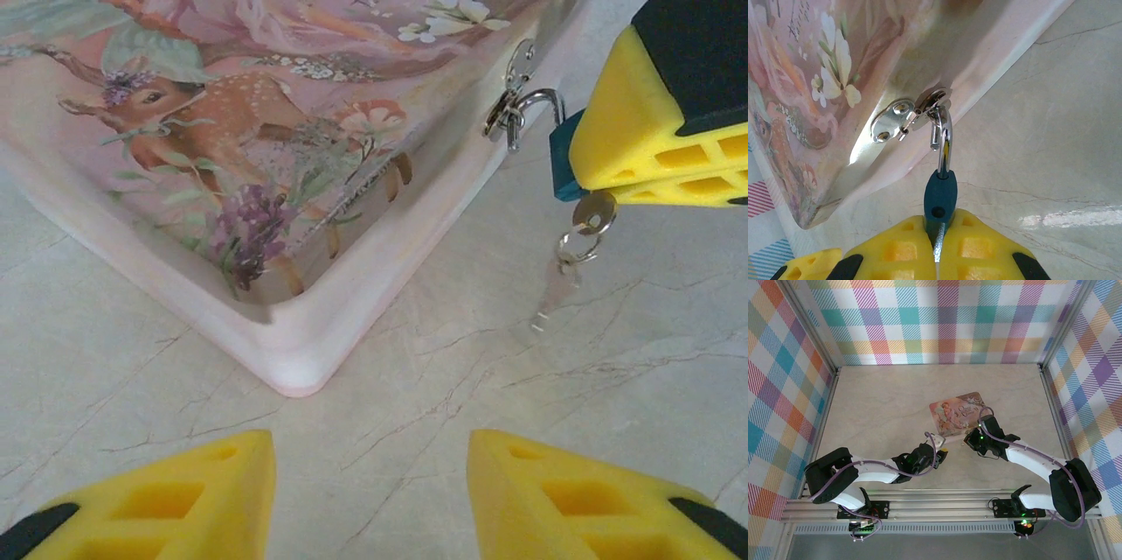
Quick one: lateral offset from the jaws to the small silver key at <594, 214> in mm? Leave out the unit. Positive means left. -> -66
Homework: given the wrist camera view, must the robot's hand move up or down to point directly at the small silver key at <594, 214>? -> up
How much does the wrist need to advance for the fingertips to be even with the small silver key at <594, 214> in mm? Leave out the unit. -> 62
